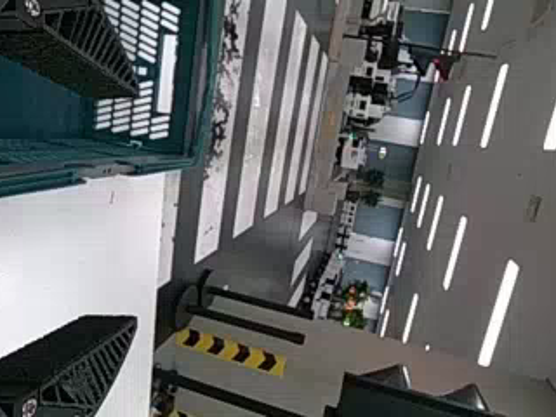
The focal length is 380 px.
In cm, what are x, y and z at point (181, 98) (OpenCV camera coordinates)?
(-11.0, -12.6, 42.8)

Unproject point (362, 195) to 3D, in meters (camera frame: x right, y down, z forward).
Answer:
(3.032, -0.473, 13.572)

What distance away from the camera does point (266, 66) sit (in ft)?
10.90

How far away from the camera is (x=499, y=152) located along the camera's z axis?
5.07 metres

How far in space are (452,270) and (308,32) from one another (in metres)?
4.29

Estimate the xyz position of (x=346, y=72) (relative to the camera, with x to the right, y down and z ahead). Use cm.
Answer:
(130.3, -259.7, 712.6)

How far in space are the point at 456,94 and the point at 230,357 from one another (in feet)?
28.75

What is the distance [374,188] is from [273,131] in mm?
10106

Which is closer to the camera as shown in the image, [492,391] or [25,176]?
[25,176]

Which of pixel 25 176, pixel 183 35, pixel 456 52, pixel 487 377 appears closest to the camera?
pixel 25 176

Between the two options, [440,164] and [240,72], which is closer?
[240,72]

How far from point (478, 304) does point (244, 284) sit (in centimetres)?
288.5

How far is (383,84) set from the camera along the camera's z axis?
9.15 meters

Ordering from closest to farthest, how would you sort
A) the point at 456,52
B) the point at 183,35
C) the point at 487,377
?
the point at 183,35
the point at 487,377
the point at 456,52

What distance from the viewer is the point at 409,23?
13228mm

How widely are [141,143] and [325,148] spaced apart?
6735 mm

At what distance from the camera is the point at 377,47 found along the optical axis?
834.9cm

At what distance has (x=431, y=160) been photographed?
1067.8 cm

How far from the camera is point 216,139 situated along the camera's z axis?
104.51 inches

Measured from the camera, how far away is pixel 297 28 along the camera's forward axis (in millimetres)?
3962

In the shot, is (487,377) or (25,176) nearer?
(25,176)

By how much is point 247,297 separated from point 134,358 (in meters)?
2.31

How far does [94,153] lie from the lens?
0.36m
